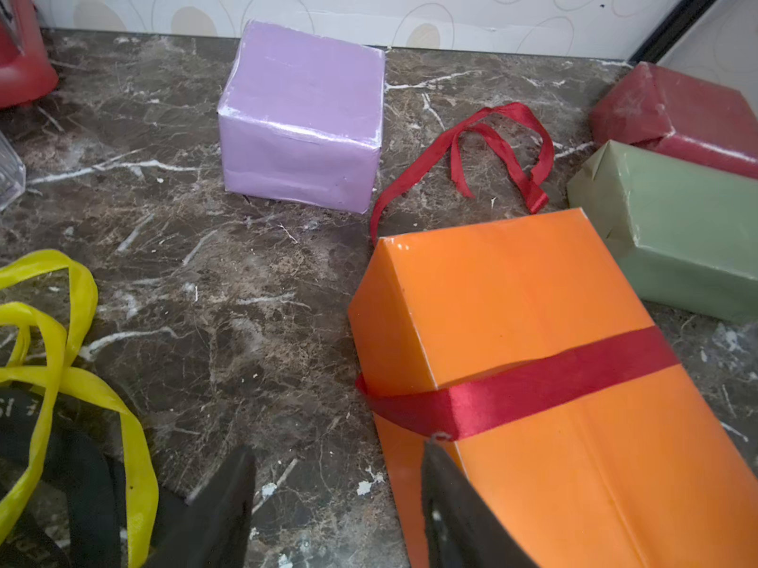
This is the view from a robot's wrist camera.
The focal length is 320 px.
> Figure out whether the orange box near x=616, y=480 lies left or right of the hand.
right
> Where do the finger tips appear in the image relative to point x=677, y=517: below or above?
Above
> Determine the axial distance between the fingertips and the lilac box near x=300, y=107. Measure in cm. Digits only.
22
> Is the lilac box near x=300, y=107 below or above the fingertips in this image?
Above
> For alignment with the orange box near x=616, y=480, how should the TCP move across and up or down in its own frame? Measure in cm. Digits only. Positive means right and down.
(12, 4)
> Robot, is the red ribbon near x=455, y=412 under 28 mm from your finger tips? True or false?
False
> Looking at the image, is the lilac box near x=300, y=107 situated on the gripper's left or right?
left
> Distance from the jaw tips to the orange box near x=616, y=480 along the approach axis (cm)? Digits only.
2
